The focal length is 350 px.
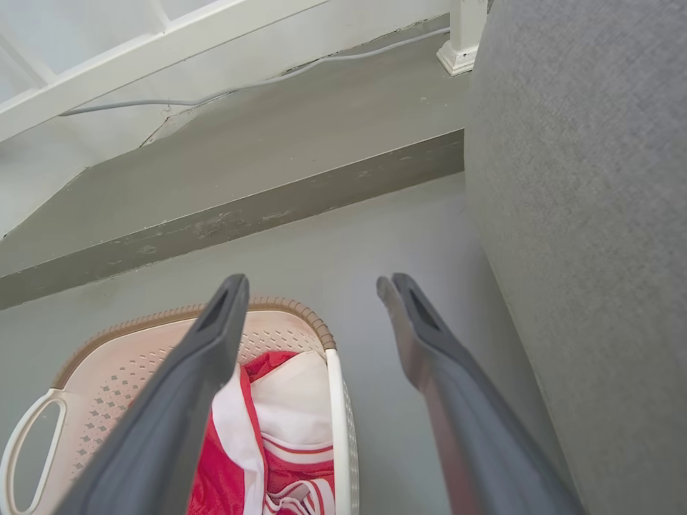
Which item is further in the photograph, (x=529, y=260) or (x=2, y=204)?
(x=2, y=204)

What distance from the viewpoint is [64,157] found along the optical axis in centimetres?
65.6

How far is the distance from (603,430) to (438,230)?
1.116 feet

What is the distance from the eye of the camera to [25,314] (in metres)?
0.589

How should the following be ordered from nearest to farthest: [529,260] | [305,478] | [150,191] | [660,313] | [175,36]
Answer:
[660,313] → [529,260] → [305,478] → [175,36] → [150,191]

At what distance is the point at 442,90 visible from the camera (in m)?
0.528

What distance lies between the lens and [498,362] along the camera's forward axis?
1.215 ft

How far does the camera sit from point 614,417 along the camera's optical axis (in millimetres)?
150

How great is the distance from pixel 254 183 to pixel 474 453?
501 millimetres

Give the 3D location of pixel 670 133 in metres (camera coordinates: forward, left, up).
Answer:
(0.119, -0.106, 0.040)

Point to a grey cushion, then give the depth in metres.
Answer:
(620, 214), 0.135 metres

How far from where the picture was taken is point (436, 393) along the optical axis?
0.076 metres

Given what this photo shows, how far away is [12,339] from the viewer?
561 mm

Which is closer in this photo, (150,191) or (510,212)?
(510,212)

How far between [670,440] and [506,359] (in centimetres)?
26.0

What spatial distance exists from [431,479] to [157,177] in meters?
0.609

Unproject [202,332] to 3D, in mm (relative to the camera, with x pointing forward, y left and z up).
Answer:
(83, 35, -19)

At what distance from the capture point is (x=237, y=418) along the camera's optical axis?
1.075 feet
